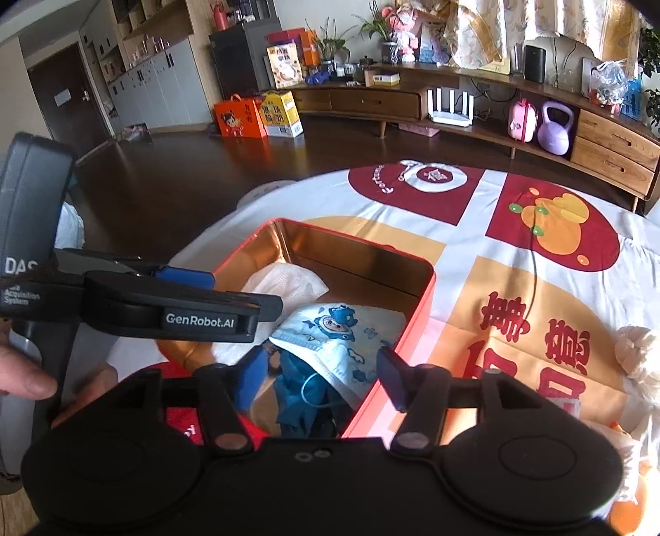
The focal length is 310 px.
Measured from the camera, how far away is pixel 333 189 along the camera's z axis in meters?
0.47

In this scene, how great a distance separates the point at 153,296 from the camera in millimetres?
116

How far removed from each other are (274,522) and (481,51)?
74.13 inches

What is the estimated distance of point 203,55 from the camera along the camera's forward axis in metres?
1.96

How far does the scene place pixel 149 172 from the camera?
2.18 metres

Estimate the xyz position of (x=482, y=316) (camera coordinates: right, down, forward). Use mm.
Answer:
(155, 34, 271)

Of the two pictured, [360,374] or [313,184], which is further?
[313,184]

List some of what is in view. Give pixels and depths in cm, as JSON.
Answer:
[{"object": "cartoon-print face mask", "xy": [342, 330], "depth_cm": 24.2}, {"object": "printed cloth", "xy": [516, 289], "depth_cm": 28.4}]

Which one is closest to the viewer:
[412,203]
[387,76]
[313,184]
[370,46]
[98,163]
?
[412,203]

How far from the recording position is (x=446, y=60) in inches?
51.50

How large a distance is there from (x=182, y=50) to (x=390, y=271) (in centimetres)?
294.7

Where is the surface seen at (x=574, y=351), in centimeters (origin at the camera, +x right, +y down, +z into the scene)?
(24.5, 6.9, 22.1)

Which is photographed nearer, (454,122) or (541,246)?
(541,246)

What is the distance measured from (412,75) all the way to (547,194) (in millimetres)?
1449

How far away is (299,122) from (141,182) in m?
1.34

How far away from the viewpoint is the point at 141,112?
3005mm

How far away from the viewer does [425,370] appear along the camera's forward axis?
93mm

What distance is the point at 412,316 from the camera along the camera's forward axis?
21.1 cm
